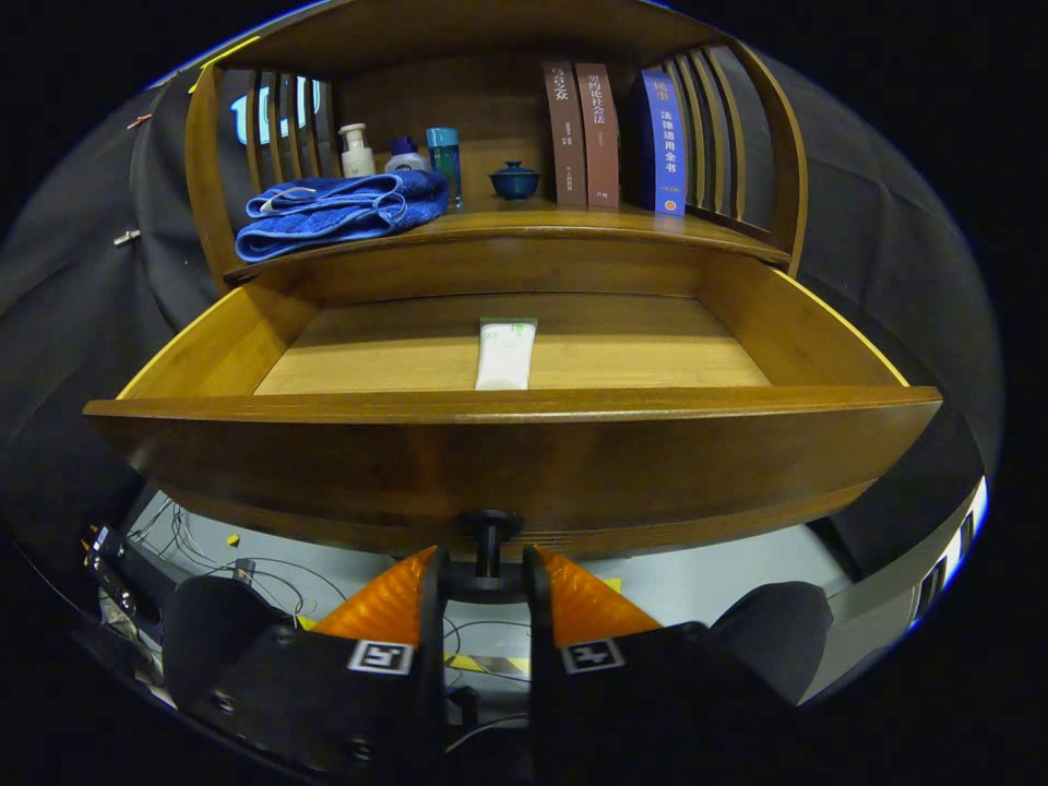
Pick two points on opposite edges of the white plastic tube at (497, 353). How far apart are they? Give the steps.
True size ≈ 4.4 cm
Edge pixels: (478, 352), (532, 356)
Size in the image = √((532 - 478)² + (356 - 352)²) = 54 px
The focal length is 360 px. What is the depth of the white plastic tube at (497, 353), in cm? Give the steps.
Depth = focal length · true size / size in the image = 360 · 4.4 / 54 = 29.3 cm
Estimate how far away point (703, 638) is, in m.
0.054
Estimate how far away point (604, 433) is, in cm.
10.1
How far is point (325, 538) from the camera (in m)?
0.145
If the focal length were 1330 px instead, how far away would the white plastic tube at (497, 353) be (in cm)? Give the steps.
Depth = focal length · true size / size in the image = 1330 · 4.4 / 54 = 108.4 cm
